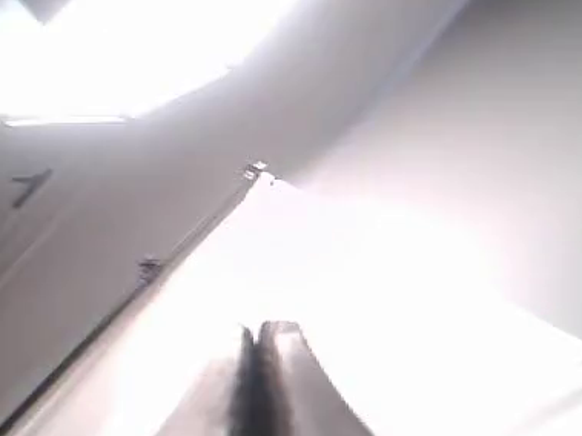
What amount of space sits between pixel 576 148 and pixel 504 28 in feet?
1.460

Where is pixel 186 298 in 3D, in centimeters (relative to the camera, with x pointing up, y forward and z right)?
(-14.9, 140.8, -19.4)

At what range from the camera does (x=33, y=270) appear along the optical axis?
6.279 ft

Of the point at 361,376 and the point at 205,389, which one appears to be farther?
the point at 361,376

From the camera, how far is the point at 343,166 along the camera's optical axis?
1.789 metres

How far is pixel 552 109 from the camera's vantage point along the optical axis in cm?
163.5

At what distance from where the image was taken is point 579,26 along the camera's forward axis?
175.2 cm

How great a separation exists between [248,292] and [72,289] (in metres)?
0.661

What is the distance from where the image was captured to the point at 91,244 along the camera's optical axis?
1900mm

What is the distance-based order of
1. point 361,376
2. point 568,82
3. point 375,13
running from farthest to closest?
point 375,13, point 568,82, point 361,376

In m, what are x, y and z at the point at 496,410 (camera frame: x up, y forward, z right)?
(-0.264, 1.083, 0.283)

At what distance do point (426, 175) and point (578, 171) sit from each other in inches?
12.08

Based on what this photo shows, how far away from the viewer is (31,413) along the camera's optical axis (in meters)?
1.380

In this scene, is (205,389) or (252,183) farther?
(252,183)

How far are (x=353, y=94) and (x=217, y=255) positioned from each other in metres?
0.673

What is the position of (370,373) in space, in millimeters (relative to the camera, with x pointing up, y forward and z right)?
(-234, 1165, 119)

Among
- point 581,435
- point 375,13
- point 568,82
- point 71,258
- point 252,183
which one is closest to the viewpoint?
point 581,435

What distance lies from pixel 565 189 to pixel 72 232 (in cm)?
118.8

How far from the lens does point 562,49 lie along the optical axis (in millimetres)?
1729

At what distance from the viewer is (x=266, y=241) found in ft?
4.602

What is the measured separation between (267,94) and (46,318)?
79.7cm

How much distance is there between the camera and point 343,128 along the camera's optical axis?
1864mm

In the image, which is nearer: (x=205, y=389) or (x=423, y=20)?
(x=205, y=389)
